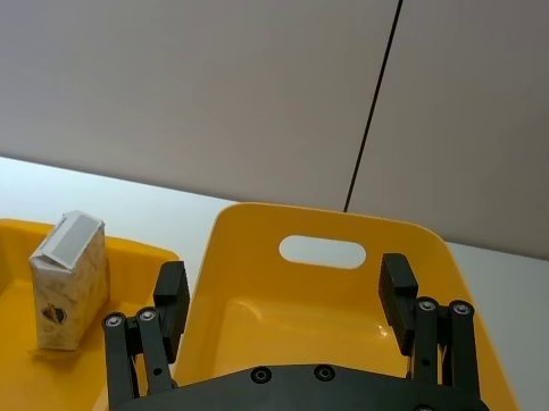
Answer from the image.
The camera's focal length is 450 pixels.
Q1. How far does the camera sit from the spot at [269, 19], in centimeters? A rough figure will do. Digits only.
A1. 49

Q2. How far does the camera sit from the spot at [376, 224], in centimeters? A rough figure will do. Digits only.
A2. 41

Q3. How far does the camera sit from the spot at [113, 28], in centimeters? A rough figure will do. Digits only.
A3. 52

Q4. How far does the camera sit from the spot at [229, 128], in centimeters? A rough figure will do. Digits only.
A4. 57

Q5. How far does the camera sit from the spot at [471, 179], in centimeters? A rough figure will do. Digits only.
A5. 57

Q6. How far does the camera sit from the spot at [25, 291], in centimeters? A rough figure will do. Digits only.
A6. 42

